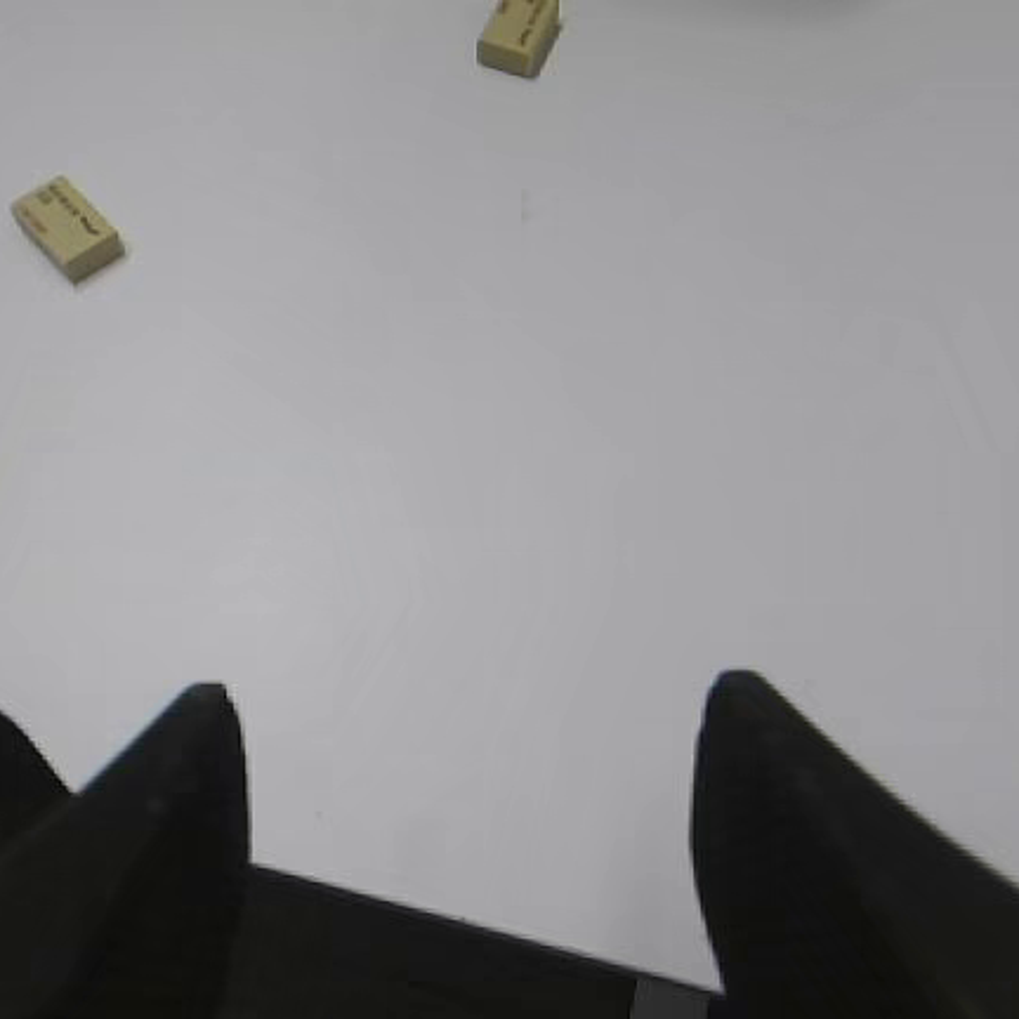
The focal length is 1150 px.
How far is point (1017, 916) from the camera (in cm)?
7.7
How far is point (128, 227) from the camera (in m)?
0.392
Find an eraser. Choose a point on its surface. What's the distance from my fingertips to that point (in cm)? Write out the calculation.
Where the fingertips would meet: at (477, 766), depth ~ 12.1 cm
Eraser: at (55, 213), depth ~ 38.0 cm
Forward = object depth - fingertip depth = 38.0 - 12.1 = 25.9 cm
Right of the fingertips ~ -14.0 cm
Down from the fingertips ~ -12.7 cm
Distance = sqrt(forward**2 + right**2 + down**2) = sqrt(25.9**2 + (-14.0)**2 + (-12.7)**2) = 32.1 cm
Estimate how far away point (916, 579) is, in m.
0.347
